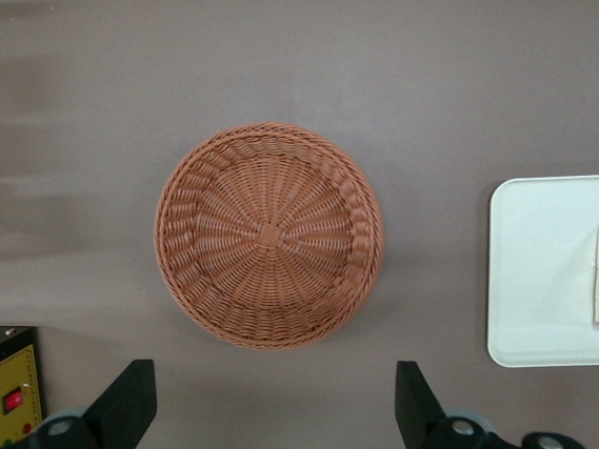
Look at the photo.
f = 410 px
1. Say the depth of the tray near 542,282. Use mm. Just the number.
550
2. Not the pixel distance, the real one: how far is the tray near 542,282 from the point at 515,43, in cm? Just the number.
31.9
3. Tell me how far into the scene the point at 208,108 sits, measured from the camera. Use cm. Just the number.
56.0
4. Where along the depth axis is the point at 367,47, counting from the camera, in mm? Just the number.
535
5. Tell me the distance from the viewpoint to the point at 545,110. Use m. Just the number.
0.526
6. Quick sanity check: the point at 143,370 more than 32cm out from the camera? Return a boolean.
false
